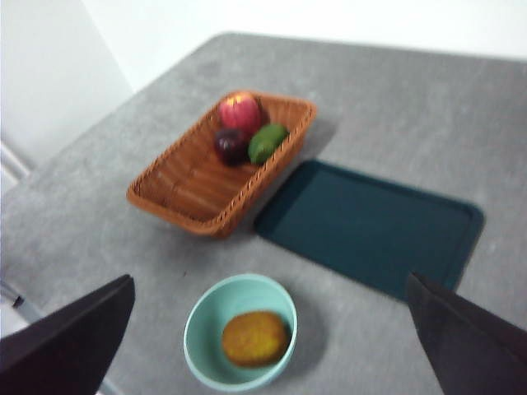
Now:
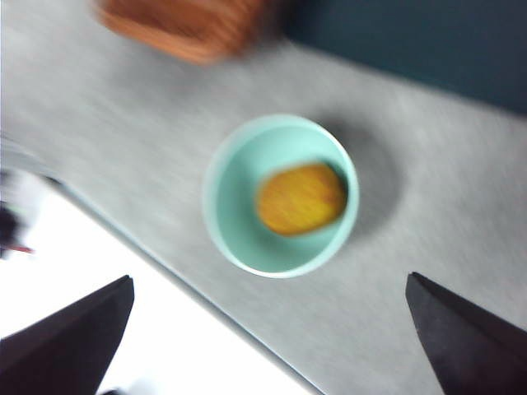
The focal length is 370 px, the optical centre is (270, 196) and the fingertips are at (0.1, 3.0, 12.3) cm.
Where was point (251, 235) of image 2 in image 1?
[210, 364]
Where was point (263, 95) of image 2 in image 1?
[235, 266]
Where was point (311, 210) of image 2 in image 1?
[263, 341]
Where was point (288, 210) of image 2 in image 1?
[245, 340]
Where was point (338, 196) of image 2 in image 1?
[284, 336]
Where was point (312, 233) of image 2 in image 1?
[258, 366]
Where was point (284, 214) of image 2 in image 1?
[241, 342]
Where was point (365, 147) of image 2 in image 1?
[304, 310]
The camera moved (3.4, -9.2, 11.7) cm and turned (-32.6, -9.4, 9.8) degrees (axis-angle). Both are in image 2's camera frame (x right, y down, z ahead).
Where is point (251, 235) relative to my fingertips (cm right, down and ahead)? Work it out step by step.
Same point in image 1: (210, 364)
Lens distortion: small
Without the rotation = (210, 364) rotated by (32.6, 9.4, -9.8) degrees = (284, 145)
Parallax in y = 145 − 235 = -90 px
Pixels from centre = 145 − 196 = -51 px
Depth = (focal length × move down − pixels from centre × move ahead) / parallax = (370 × (-9.2) − (-51) × 11.7) / (-90) = (-3404 − (-596.7)) / (-90) = -2807.3 / (-90) = 31.2 cm
Right of the camera = (x − centre x) × depth / focal length = (251 − 270) × 31.2 / 370 = -1.6 cm
Down from the camera = (y − centre y) × depth / focal length = (235 − 196) × 31.2 / 370 = 3.3 cm
Offset = (right, down, depth) − fingertips = (-1.6, 3.3, 31.2) − (0.1, 3.0, 12.3) = (-1.7, 0.3, 18.9) cm
Between the fingers? no
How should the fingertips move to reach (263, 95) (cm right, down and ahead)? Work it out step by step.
Same point in image 1: (235, 266)
Lens distortion: small
Without the rotation = (235, 266) rotated by (32.6, 9.4, -9.8) degrees = (291, 48)
Parallax in y = 48 − 95 = -47 px
Pixels from centre = 48 − 196 = -148 px
Depth = (focal length × move down − pixels from centre × move ahead) / parallax = (370 × (-9.2) − (-148) × 11.7) / (-47) = (-3404 − (-1731.6)) / (-47) = -1672.4 / (-47) = 35.6 cm
Right of the camera = (x − centre x) × depth / focal length = (263 − 270) × 35.6 / 370 = -0.7 cm
Down from the camera = (y − centre y) × depth / focal length = (95 − 196) × 35.6 / 370 = -9.7 cm
Offset = (right, down, depth) − fingertips = (-0.7, -9.7, 35.6) − (0.1, 3.0, 12.3) = (-0.8, -12.7, 23.3) cm
Between the fingers? no
